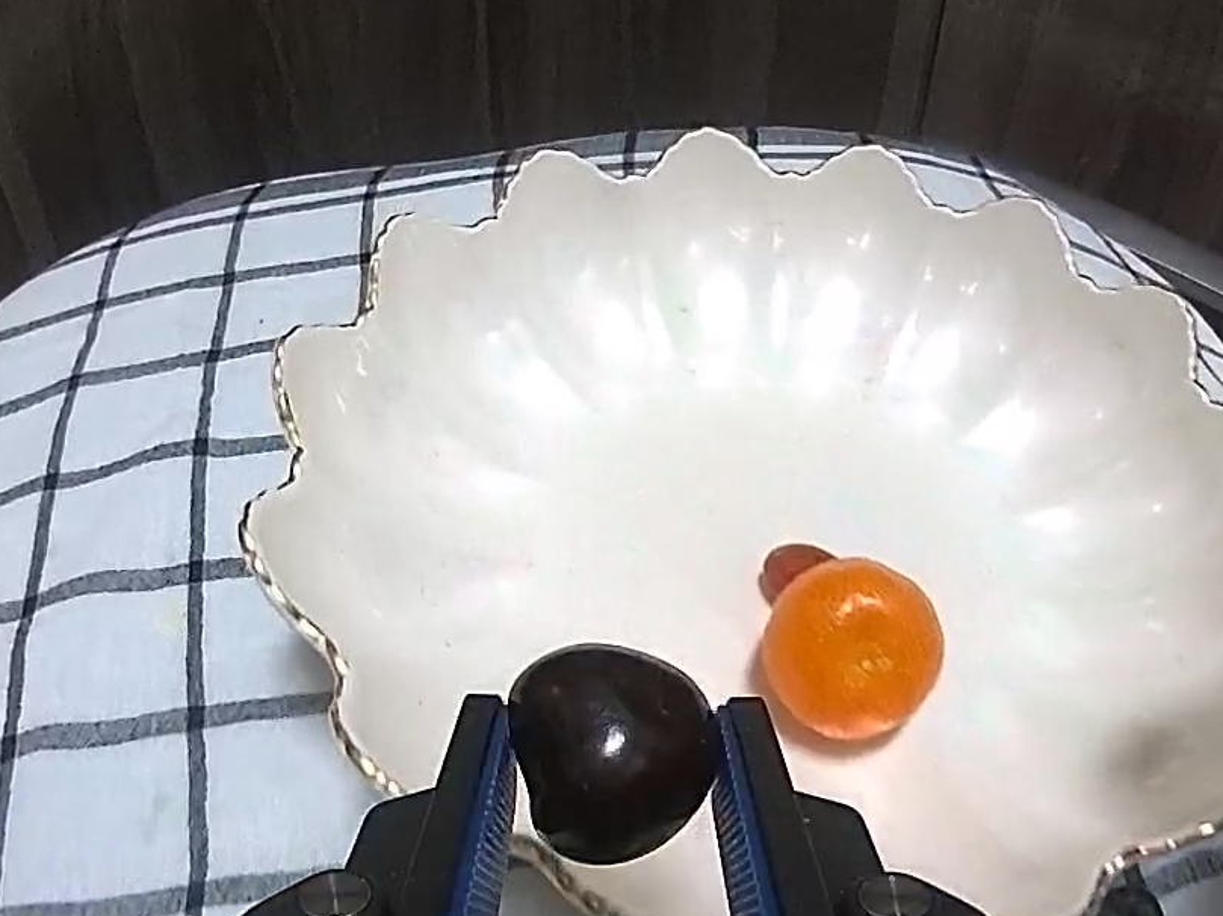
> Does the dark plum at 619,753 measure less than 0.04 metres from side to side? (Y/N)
Y
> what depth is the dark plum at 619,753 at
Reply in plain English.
I'd estimate 0.11 metres.
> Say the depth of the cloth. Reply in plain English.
Looks like 0.23 metres.
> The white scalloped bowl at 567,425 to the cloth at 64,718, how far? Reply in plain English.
Roughly 0.18 metres in a straight line.
